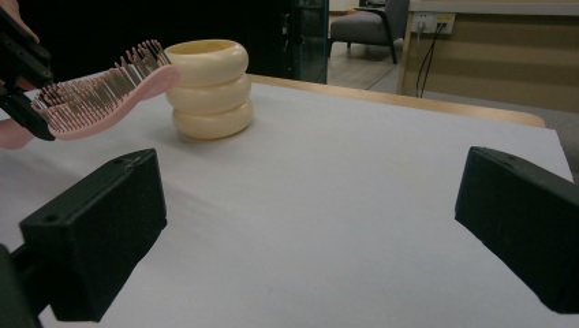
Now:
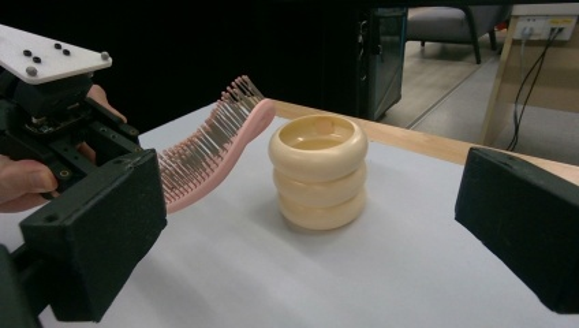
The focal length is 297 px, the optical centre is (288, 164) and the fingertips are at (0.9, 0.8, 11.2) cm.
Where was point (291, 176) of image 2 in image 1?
[177, 83]
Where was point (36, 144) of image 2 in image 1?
out of view
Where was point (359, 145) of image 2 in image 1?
[238, 55]
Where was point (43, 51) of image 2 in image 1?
out of view
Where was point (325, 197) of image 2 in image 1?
[210, 102]
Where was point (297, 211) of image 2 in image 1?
[187, 121]
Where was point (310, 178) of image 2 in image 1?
[195, 81]
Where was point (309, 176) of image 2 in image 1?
[193, 79]
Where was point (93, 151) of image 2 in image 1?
out of view
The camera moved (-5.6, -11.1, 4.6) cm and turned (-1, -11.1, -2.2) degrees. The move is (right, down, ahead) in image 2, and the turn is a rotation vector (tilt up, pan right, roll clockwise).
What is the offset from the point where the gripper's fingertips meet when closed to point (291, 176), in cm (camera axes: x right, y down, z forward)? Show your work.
Same point in image 1: (177, 83)
Lens distortion: small
Without the rotation = (177, 83) rotated by (1, 11.1, 2.2) degrees = (242, 79)
Disparity in y = 79 - 176 = -97 px
Pixels from centre = 79 - 164 = -85 px
Depth = (focal length × move down - pixels from centre × move ahead) / disparity = (297 × (-11.1) - (-85) × 4.6) / (-97) = (-3296.7 - (-391)) / (-97) = -2905.7 / (-97) = 30.0 cm
Right of the camera = (x - centre x) × depth / focal length = (291 - 288) × 30.0 / 297 = 0.3 cm
Down from the camera = (y - centre y) × depth / focal length = (176 - 164) × 30.0 / 297 = 1.2 cm
Offset = (right, down, depth) - fingertips = (0.3, 1.2, 30.0) - (0.9, 0.8, 11.2) = (-0.6, 0.4, 18.8) cm
Between the fingers? no
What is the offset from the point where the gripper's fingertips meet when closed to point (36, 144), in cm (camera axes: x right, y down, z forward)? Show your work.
Same point in image 1: out of view, so can't triangulate
Estimated depth ≈ 21.0 cm
Right of the camera ≈ -18.0 cm
Down from the camera ≈ -1.5 cm
Offset = (right, down, depth) - fingertips = (-18.0, -1.5, 21.0) - (0.9, 0.8, 11.2) = (-18.9, -2.3, 9.8) cm
Between the fingers? no
